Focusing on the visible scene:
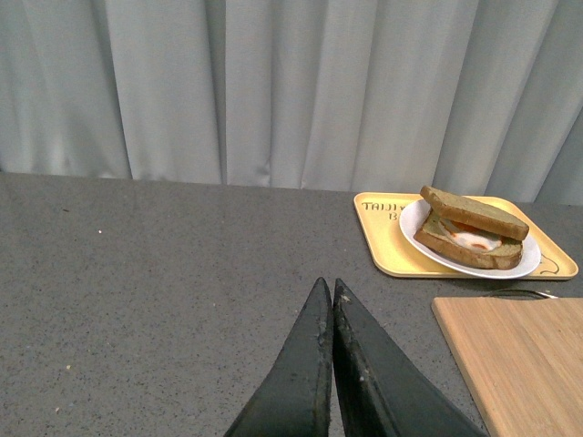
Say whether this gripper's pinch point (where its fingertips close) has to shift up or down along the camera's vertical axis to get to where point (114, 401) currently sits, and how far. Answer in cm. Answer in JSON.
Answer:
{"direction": "down", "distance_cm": 14.6}

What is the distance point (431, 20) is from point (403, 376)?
2.025 feet

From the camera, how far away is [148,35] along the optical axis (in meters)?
0.566

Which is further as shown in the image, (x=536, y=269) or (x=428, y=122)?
(x=428, y=122)

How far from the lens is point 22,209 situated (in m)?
0.603

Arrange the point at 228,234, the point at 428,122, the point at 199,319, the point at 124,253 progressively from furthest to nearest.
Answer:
the point at 428,122 > the point at 228,234 > the point at 124,253 > the point at 199,319

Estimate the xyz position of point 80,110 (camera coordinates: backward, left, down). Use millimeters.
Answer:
(-638, 372, -201)

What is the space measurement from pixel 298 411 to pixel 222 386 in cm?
33.0

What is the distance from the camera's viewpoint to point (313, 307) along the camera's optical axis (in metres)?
0.083

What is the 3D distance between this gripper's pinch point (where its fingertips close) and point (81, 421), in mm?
330

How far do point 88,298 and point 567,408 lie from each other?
0.530m

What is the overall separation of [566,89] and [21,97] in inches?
37.04

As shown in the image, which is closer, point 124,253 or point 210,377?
point 210,377

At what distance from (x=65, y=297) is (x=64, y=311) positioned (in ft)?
0.086

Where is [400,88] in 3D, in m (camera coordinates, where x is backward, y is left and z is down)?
(-0.603, -0.182, -0.225)

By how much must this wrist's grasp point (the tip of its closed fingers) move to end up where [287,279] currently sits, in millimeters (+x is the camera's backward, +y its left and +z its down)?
(-392, 15, 57)

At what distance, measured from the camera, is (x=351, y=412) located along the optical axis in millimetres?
76

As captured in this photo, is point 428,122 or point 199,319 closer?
point 199,319

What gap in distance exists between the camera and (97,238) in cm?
54.7

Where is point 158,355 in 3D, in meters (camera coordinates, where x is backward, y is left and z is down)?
(-0.380, 0.139, 0.138)

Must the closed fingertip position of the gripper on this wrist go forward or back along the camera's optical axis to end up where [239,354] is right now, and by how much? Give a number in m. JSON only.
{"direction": "forward", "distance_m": 0.285}

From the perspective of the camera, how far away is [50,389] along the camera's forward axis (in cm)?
34.1

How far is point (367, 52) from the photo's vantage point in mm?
572

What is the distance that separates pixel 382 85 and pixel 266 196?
0.926ft

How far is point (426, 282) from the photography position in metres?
0.509

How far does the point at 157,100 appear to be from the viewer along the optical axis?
24.67 inches

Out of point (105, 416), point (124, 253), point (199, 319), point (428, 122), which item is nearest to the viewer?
point (105, 416)
